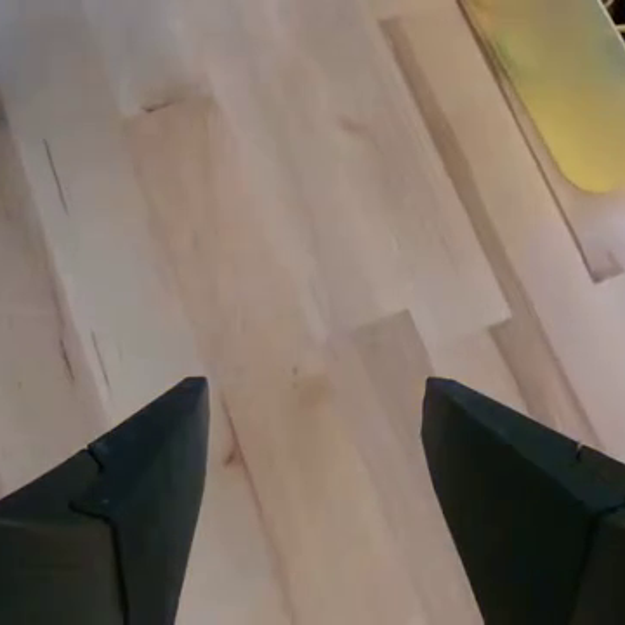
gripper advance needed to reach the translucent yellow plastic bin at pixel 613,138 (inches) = 6.7
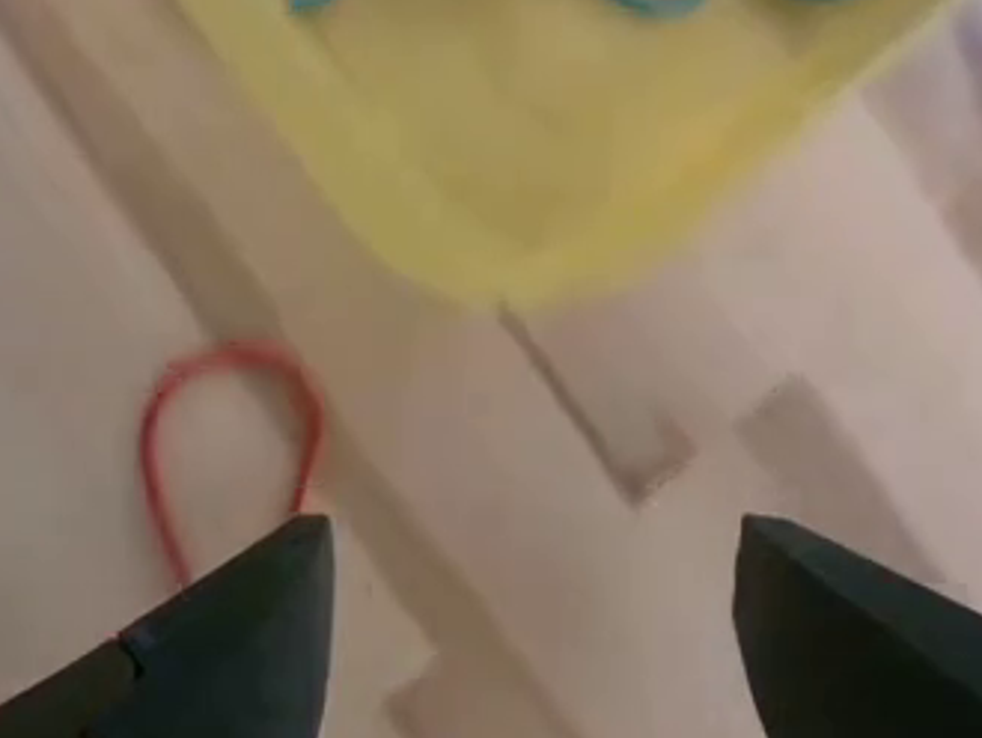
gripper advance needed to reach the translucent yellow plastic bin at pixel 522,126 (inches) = 3.6
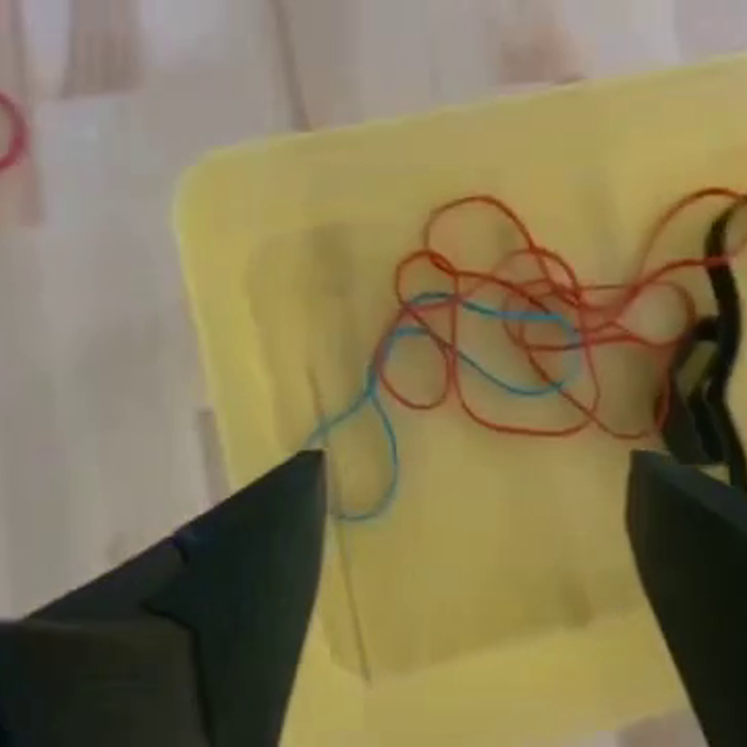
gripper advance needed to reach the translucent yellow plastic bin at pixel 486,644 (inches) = 4.0
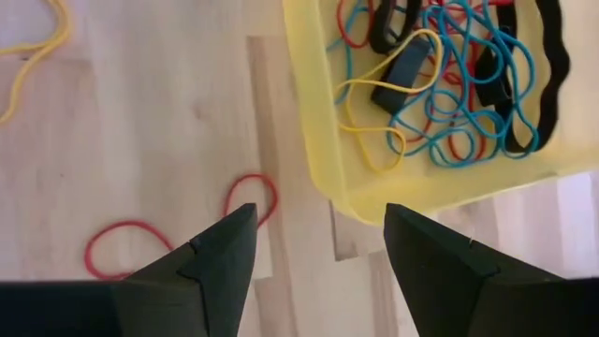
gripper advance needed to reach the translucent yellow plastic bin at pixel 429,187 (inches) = 4.5
